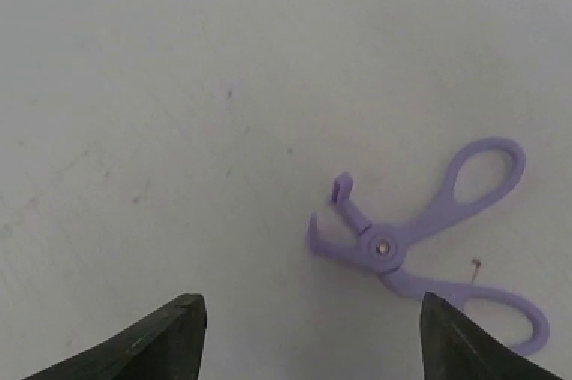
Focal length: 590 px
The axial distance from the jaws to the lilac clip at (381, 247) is 6.1 centimetres.
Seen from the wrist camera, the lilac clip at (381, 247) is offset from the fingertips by 2.3 centimetres to the right.
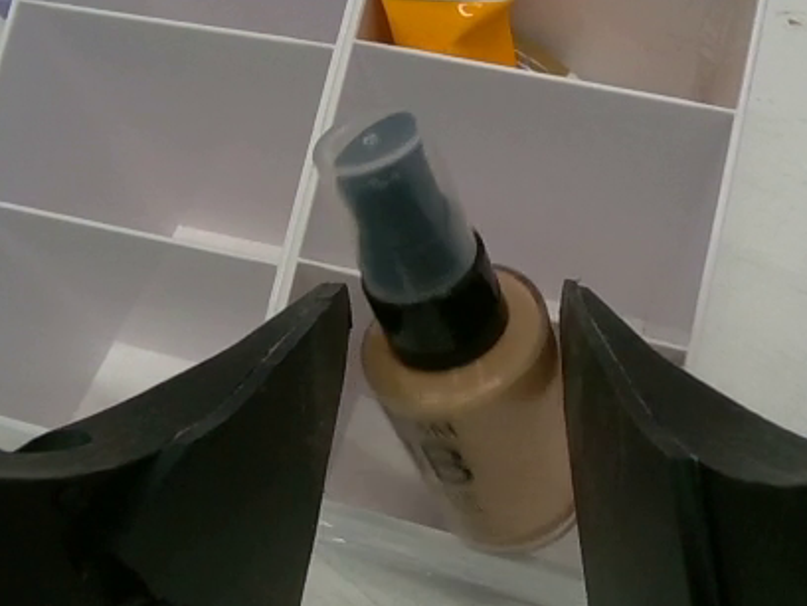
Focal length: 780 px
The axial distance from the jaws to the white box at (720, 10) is 9.2 centimetres.
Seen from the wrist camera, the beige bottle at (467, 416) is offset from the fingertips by 0.4 centimetres to the right.
